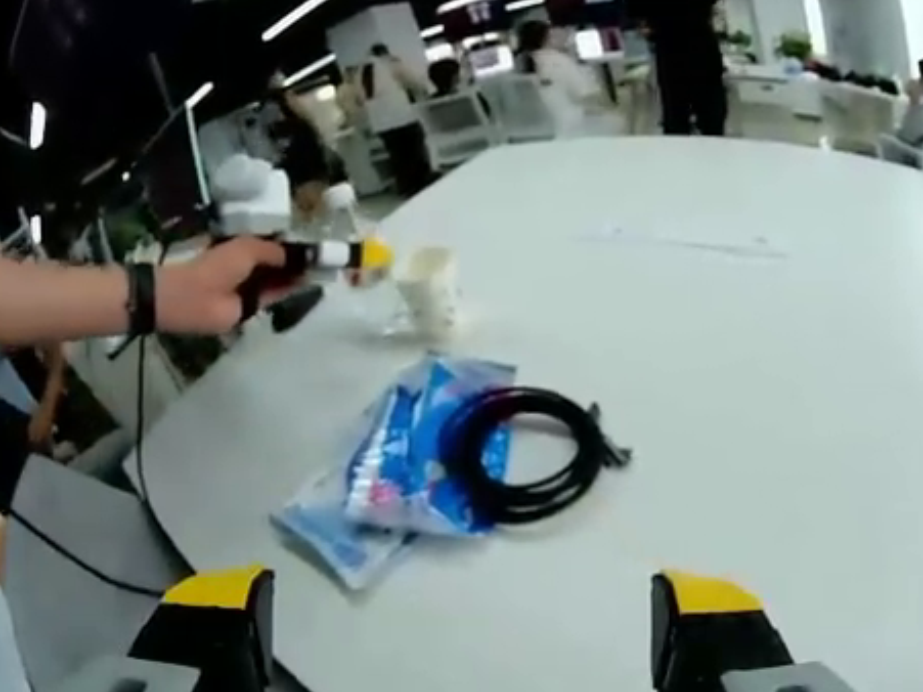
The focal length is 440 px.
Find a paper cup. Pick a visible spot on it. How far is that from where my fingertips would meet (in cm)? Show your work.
Where the fingertips would meet: pixel (485, 548), depth ≈ 12.8 cm
Paper cup: pixel (430, 277), depth ≈ 40.4 cm
Forward = object depth - fingertip depth = 40.4 - 12.8 = 27.6 cm
Right of the fingertips ≈ -2.9 cm
Down from the fingertips ≈ -14.3 cm
Total distance = sqrt(forward^2 + right^2 + down^2) = sqrt(27.6^2 + (-2.9)^2 + (-14.3)^2) = 31.2 cm
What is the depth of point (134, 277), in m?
0.255
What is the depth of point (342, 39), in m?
3.937
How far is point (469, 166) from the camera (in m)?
1.027
